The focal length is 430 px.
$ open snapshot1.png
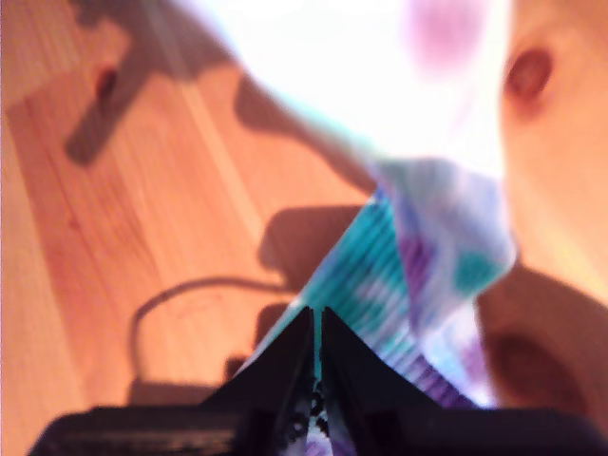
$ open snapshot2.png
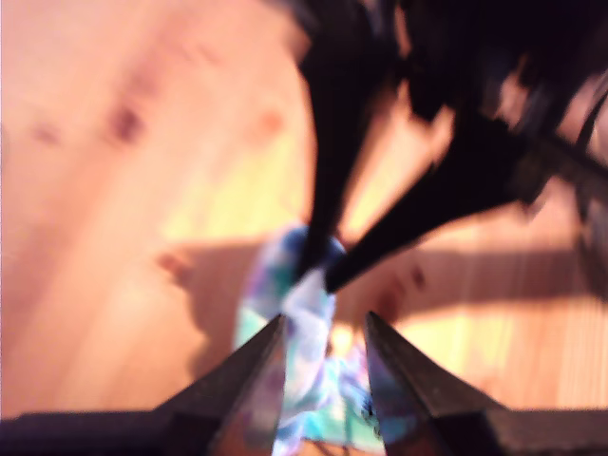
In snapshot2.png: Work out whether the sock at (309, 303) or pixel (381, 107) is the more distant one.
The sock at (309, 303)

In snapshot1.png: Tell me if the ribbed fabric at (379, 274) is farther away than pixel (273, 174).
No

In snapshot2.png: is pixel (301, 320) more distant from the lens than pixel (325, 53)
Yes

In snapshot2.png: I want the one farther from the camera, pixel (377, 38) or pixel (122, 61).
Pixel (122, 61)

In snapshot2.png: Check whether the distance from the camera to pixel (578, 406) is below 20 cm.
No

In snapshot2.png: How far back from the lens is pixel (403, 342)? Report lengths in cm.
11 cm

